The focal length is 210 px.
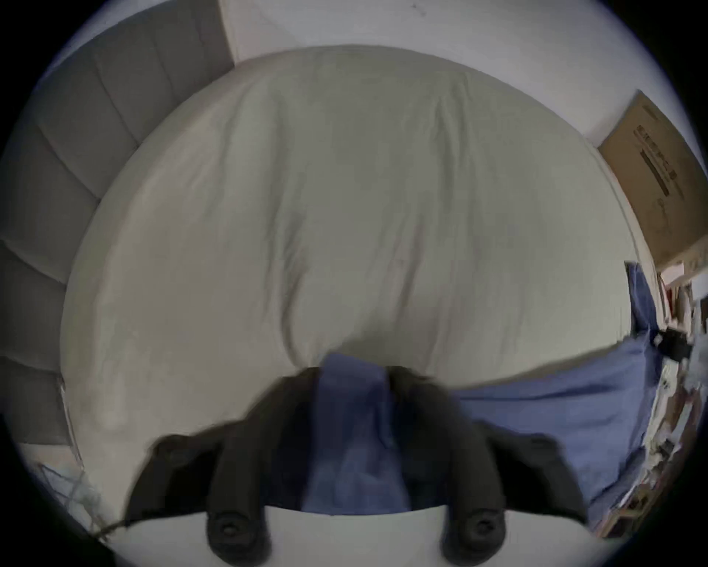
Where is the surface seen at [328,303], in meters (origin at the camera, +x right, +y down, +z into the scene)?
(-0.014, 0.011, 0.117)

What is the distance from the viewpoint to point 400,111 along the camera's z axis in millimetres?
185

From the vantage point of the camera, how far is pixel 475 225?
13.6 cm

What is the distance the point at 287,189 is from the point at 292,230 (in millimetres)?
38

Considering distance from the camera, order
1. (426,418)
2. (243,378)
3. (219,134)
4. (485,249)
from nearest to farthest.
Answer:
(426,418), (243,378), (485,249), (219,134)

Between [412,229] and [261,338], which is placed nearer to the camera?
[261,338]

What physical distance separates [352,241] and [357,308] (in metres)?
0.04

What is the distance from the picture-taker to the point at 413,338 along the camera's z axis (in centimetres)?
11.2

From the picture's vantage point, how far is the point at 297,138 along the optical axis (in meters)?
0.16

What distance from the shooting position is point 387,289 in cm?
12.0

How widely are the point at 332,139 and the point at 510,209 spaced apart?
0.17 m

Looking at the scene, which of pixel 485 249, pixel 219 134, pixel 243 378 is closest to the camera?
pixel 243 378

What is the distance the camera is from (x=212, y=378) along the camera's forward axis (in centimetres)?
10.1

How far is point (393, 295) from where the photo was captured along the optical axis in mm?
119

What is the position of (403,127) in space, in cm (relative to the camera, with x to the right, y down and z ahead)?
(5.1, -16.2, 17.3)

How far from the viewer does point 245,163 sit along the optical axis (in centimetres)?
15.2

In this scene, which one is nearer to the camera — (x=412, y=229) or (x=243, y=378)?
(x=243, y=378)

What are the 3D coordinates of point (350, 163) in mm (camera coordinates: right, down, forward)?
(-3, -97, 151)

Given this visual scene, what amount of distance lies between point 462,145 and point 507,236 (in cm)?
11.4

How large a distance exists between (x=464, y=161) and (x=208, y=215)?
232 millimetres

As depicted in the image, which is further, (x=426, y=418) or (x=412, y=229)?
(x=412, y=229)

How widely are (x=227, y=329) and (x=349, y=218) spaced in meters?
0.10

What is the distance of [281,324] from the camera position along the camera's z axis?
0.11 metres
